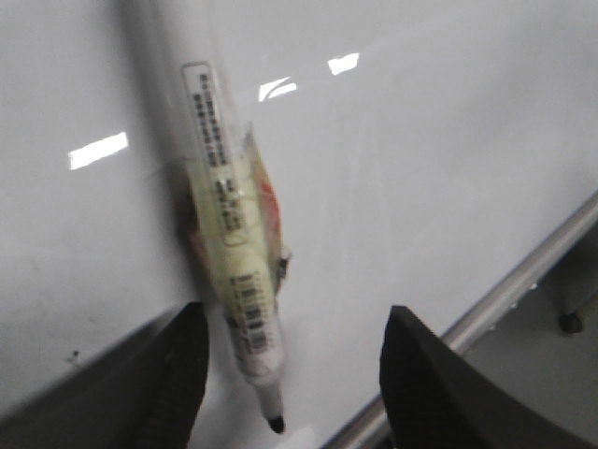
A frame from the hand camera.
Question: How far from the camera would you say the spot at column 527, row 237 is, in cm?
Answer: 27.5 cm, roughly.

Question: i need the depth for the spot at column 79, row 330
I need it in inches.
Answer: Roughly 4.6 in from the viewpoint.

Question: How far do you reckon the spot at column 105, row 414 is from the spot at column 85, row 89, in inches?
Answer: Approximately 2.9 in.

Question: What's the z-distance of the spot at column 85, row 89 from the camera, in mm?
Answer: Maybe 109 mm.

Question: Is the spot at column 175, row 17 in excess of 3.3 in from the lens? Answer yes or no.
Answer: Yes

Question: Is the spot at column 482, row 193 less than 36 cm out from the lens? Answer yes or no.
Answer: Yes

